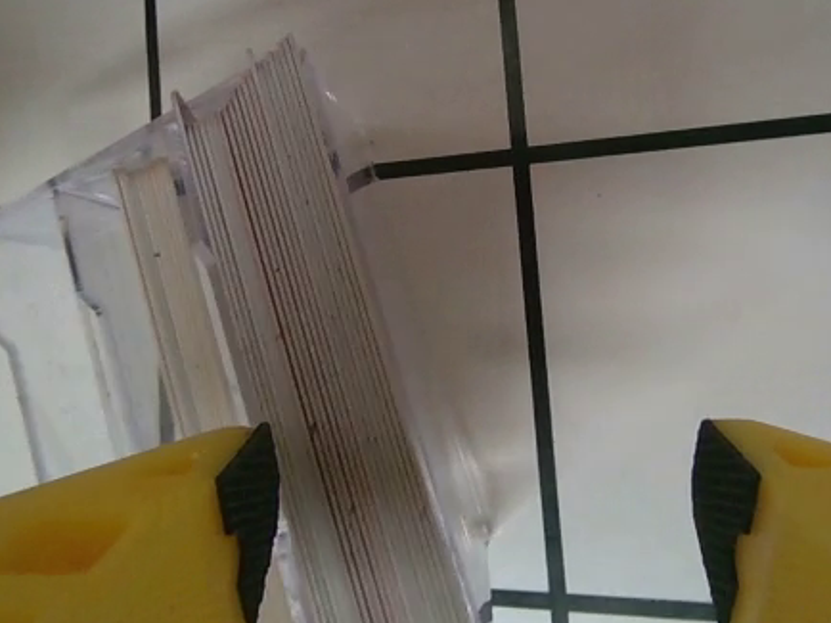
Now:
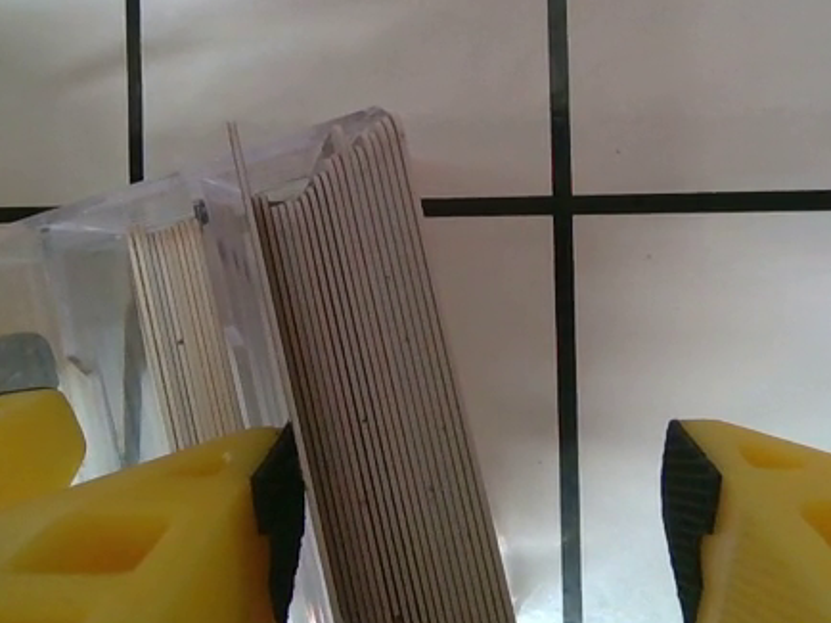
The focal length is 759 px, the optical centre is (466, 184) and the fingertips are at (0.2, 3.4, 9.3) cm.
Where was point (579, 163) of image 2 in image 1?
[531, 117]
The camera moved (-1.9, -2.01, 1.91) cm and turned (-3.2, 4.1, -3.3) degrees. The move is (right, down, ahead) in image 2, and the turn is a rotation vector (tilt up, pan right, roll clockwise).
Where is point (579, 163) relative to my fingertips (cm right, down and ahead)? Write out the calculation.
Match in image 1: (531, 117)
Lens distortion: small
Without the rotation = (531, 117) rotated by (3.2, -4.1, 3.3) degrees = (482, 77)
Disparity in x = 482 − 579 = -97 px
Pixels from centre = 482 − 466 = 16 px
Depth = (focal length × move right − pixels from centre × move ahead) ÷ disparity = (759 × (-1.9) − 16 × 1.91) ÷ (-97) = (-1442.1 − 30.56) ÷ (-97) = -1472.66 ÷ (-97) = 15.2 cm
Right of the camera = (x − centre x) × depth ÷ focal length = (579 − 466) × 15.2 ÷ 759 = 2.3 cm
Down from the camera = (y − centre y) × depth ÷ focal length = (163 − 184) × 15.2 ÷ 759 = -0.4 cm
From the fingertips = (right, down, depth) − fingertips = (2.3, -0.4, 15.2) − (0.2, 3.4, 9.3) = (2.1, -3.8, 5.9) cm
Would the fingertips close on that exact spot? no
